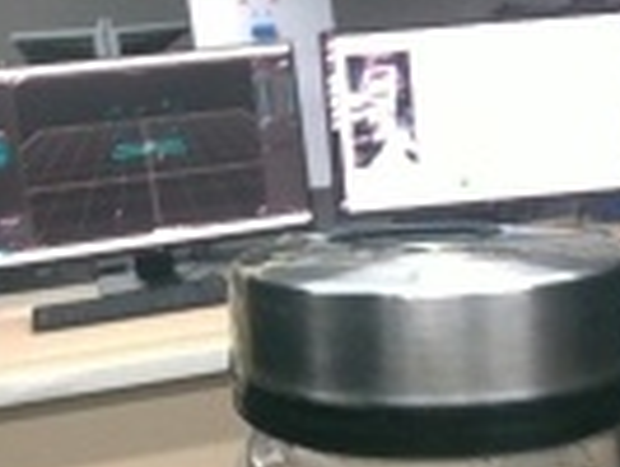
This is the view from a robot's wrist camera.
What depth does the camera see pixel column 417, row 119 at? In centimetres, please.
218.1 centimetres
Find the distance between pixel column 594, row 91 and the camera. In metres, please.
2.124 metres
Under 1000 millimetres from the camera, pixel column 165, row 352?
no
